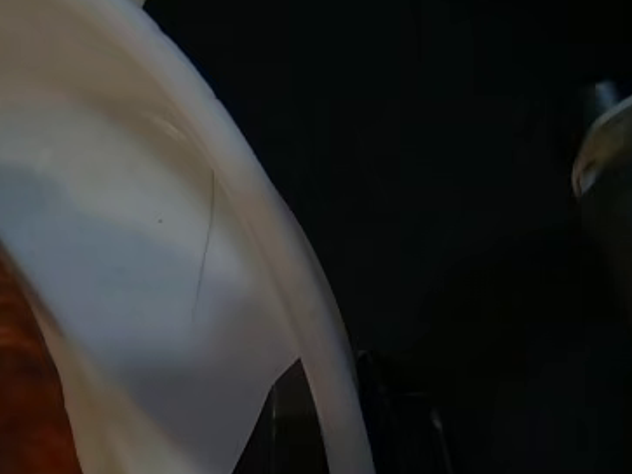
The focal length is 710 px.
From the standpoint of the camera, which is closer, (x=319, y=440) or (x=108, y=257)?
(x=319, y=440)

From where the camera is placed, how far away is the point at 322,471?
0.072 m

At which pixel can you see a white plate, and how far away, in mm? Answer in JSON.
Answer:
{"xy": [82, 121], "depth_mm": 122}

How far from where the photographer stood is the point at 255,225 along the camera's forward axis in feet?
0.235

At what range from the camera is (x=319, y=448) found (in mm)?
74

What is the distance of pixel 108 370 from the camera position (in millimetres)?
131

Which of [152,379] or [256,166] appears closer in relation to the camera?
[256,166]

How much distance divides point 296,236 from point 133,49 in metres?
0.025

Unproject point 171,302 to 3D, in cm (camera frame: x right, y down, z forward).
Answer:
(-2.5, 1.1, 12.3)

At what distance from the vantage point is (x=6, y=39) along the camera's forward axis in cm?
11.3

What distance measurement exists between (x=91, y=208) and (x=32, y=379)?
0.036 metres

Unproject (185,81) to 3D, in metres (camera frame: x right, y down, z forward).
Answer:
(-0.013, -0.015, 0.071)

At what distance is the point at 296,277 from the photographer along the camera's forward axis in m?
0.072

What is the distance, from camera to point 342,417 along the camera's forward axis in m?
0.072

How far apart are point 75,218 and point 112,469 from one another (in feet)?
0.159

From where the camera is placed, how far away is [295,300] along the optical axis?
72mm

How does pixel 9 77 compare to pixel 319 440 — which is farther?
pixel 9 77

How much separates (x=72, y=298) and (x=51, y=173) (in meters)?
0.024
